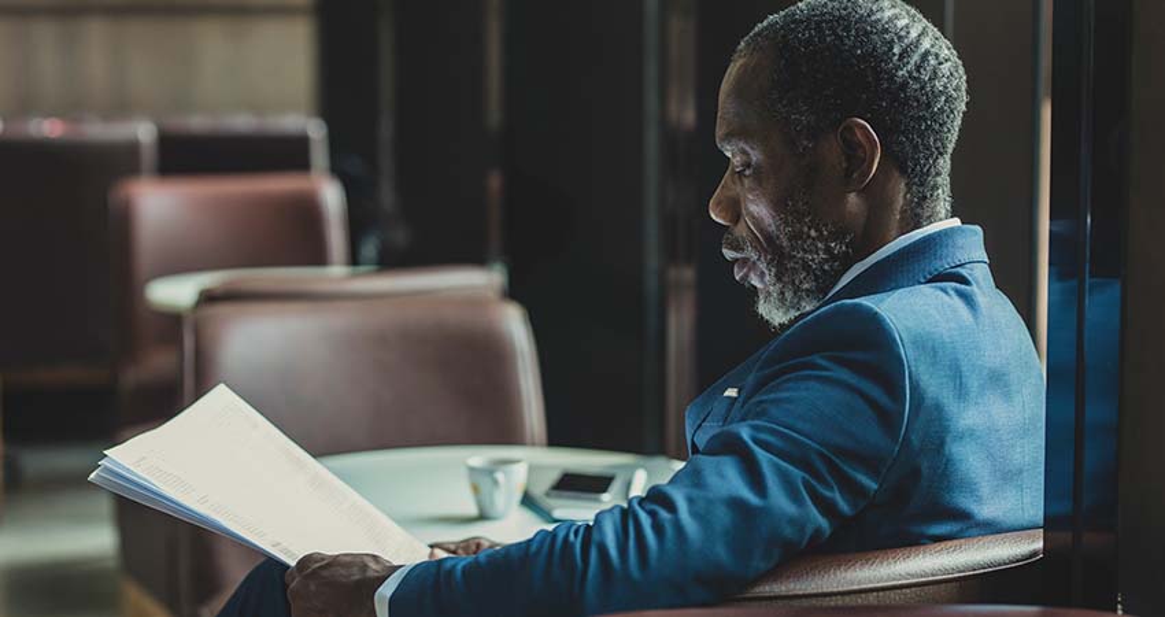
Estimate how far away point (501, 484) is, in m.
1.896
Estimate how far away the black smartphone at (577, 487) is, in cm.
196.2
